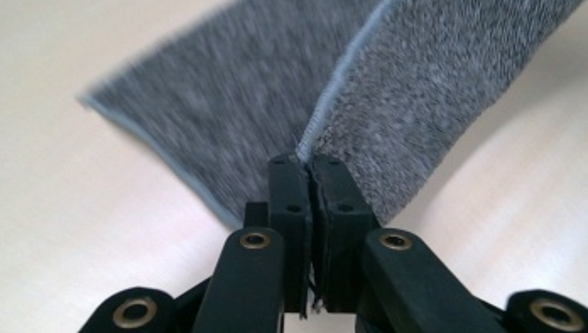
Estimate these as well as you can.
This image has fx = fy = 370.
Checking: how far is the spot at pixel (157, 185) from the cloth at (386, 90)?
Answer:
5.8 inches
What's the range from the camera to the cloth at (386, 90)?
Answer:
6.9 inches
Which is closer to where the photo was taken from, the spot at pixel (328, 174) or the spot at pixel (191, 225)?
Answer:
the spot at pixel (328, 174)
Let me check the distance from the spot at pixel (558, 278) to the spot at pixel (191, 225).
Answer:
7.6 inches
